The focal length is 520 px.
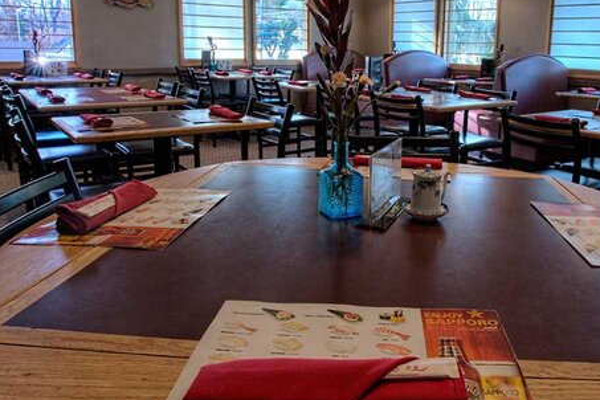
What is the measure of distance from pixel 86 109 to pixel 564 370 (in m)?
3.70

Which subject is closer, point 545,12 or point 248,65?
point 545,12

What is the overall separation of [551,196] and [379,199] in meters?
0.59

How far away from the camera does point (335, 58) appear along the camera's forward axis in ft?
3.98

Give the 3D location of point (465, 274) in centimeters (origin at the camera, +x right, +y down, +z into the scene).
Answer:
(33, 15, 102)

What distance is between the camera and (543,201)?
4.76 ft

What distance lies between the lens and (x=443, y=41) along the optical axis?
7318 mm

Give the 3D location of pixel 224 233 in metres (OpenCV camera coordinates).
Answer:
(-0.17, 0.07, 1.28)

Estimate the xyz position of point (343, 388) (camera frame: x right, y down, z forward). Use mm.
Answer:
(58, 229, 663)

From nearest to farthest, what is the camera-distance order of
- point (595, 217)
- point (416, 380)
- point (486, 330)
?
1. point (416, 380)
2. point (486, 330)
3. point (595, 217)

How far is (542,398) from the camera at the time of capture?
667 millimetres

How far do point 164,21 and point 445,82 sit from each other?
3800mm

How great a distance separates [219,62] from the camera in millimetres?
7199

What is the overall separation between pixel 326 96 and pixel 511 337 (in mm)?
710

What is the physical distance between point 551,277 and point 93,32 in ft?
22.0

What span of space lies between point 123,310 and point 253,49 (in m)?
7.29

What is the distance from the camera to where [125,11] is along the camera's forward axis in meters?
6.74

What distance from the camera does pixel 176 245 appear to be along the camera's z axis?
1.22 m

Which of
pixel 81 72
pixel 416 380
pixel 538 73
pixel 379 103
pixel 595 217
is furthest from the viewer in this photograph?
pixel 81 72

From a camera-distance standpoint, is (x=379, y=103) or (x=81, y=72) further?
(x=81, y=72)

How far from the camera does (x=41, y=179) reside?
156cm

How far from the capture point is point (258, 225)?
1.32m

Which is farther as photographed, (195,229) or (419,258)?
(195,229)
